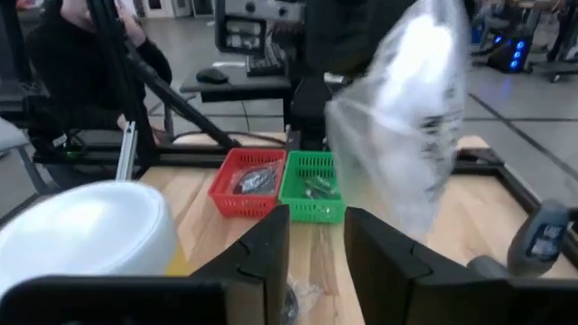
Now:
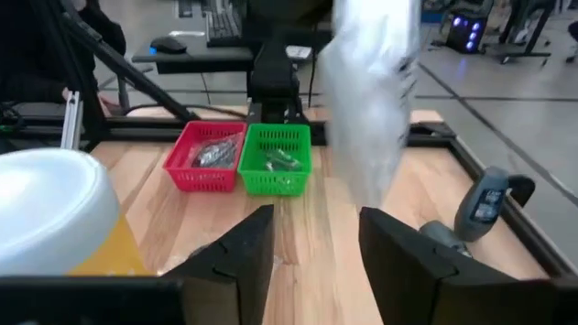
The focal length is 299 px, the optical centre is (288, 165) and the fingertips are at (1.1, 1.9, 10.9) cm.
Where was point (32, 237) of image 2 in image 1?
[108, 265]
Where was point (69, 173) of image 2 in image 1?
[136, 205]
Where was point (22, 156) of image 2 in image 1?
[95, 188]
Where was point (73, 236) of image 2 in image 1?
[141, 265]
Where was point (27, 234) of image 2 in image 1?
[104, 262]
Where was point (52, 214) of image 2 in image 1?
[123, 243]
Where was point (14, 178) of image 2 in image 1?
[89, 208]
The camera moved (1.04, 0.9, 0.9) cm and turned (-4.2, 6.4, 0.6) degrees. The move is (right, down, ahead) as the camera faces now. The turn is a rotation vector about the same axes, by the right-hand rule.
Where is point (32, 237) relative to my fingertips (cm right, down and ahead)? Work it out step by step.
In image 1: (108, 265)
Lens distortion: small
Corrected for the turn = (108, 265) rotated by (4.2, -6.4, -0.6) degrees = (65, 250)
Disparity in x = 65 - 32 = 33 px
Pixels from centre = 65 - 288 = -223 px
Depth = (focal length * move right - pixels from centre * move ahead) / disparity = (299 * 1.04 - (-223) * 0.9) / 33 = (310.96 - (-200.7)) / 33 = 511.66 / 33 = 15.5 cm
Right of the camera = (x - centre x) * depth / focal length = (32 - 288) * 15.5 / 299 = -13.3 cm
Down from the camera = (y - centre y) * depth / focal length = (237 - 165) * 15.5 / 299 = 3.7 cm
From the fingertips = (right, down, depth) - fingertips = (-13.3, 3.7, 15.5) - (1.1, 1.9, 10.9) = (-14.4, 1.8, 4.6) cm
Between the fingers? no
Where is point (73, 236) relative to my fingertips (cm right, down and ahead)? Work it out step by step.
In image 1: (141, 265)
Lens distortion: small
Corrected for the turn = (141, 265) rotated by (4.2, -6.4, -0.6) degrees = (102, 248)
Disparity in x = 102 - 73 = 29 px
Pixels from centre = 102 - 288 = -186 px
Depth = (focal length * move right - pixels from centre * move ahead) / disparity = (299 * 1.04 - (-186) * 0.9) / 29 = (310.96 - (-167.4)) / 29 = 478.36 / 29 = 16.5 cm
Right of the camera: about -12.0 cm
Down from the camera: about 4.0 cm
From the fingertips = (right, down, depth) - fingertips = (-12.0, 4.0, 16.5) - (1.1, 1.9, 10.9) = (-13.1, 2.1, 5.6) cm
Between the fingers? no
